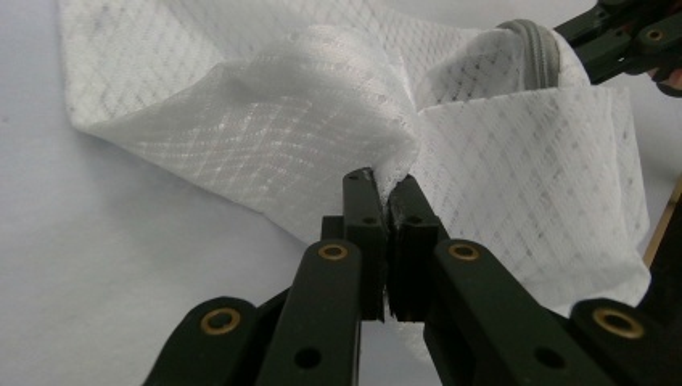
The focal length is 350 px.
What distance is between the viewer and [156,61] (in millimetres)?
148

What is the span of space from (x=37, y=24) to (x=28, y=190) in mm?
67

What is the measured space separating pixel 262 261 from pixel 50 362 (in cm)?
7.1

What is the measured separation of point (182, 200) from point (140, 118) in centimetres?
3.3

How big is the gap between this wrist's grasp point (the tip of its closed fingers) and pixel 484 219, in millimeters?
46

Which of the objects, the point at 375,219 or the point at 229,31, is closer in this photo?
the point at 375,219

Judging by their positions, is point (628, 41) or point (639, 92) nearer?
point (628, 41)

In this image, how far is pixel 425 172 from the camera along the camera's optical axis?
0.455 feet

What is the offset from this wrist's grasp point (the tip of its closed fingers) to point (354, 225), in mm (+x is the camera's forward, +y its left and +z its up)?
(-31, 7, -6)

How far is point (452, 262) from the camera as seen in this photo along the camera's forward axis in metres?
0.07

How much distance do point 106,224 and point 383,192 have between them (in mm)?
98

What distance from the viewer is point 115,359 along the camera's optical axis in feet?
0.37

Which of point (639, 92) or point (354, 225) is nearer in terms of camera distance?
point (354, 225)

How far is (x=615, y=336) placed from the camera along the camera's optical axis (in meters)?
0.05

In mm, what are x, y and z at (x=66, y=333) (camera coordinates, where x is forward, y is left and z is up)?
(110, 87, -45)

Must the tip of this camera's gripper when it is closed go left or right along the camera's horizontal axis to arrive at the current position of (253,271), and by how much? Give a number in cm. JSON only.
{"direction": "left", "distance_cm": 4.5}

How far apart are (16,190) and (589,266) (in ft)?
0.63

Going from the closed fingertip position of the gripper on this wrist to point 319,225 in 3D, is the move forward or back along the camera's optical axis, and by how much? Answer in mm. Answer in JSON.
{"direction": "forward", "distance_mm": 25}

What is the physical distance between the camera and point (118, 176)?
12.9 cm

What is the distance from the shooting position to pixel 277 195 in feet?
0.45

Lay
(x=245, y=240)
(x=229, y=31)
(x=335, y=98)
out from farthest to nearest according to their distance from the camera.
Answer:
(x=229, y=31) > (x=245, y=240) > (x=335, y=98)

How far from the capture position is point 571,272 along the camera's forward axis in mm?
117

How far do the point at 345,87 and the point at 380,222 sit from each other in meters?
0.05

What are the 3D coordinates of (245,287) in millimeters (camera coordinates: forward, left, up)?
(134, 37, -36)

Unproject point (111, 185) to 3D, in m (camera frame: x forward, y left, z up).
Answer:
(0.128, 0.084, 0.003)

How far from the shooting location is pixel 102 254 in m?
0.12

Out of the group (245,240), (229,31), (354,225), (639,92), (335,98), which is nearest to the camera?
(354,225)
